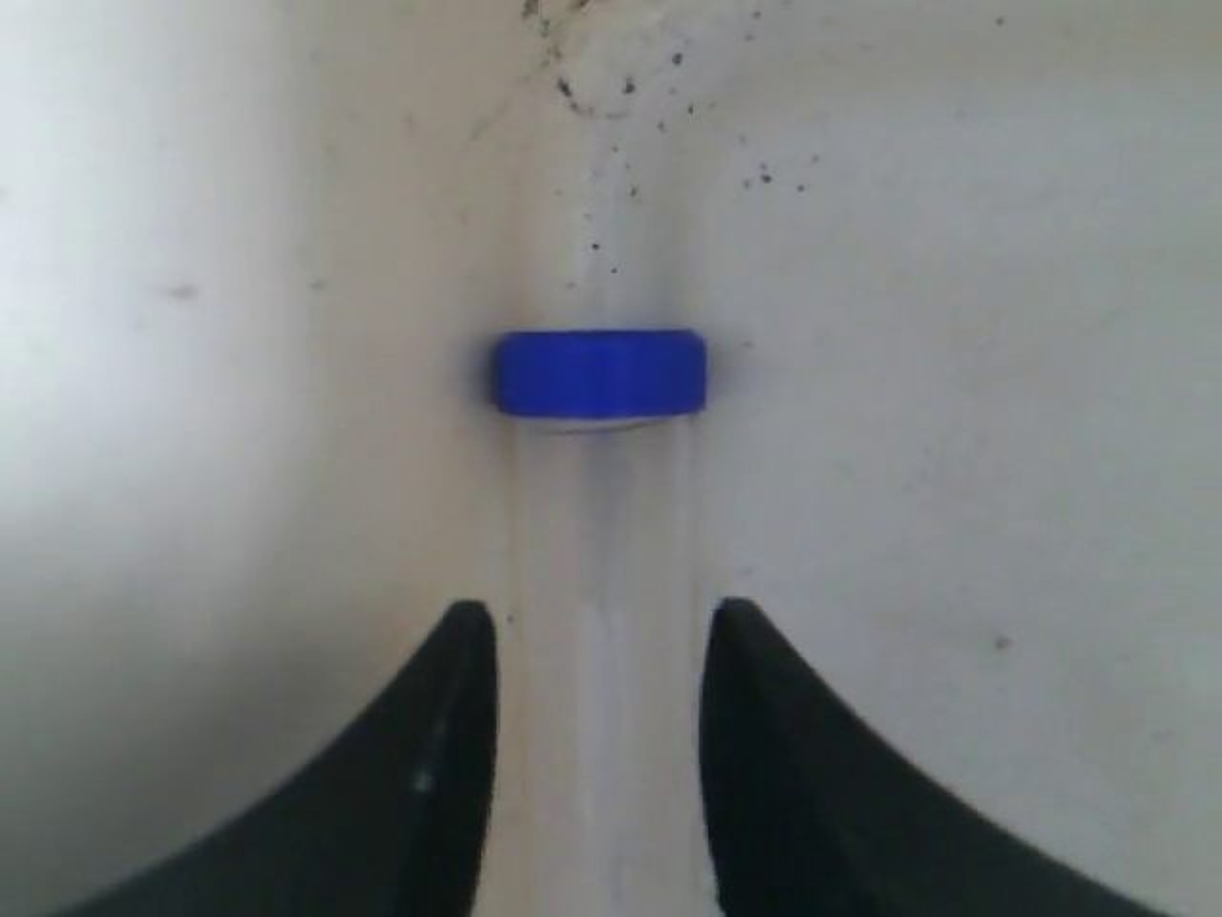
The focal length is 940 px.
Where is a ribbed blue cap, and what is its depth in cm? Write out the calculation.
Location: (602, 373)
Endpoints: (596, 331), (597, 419)
Size in pixels = √((597 − 596)² + (419 − 331)²) = 88 px
Physical size ≈ 1.1 cm
Distance from the camera = focal length × physical size ÷ size in pixels = 940 × 1.1 ÷ 88 = 11.8 cm
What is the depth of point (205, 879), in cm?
6.2
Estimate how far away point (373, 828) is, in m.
0.070
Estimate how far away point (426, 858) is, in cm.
7.4
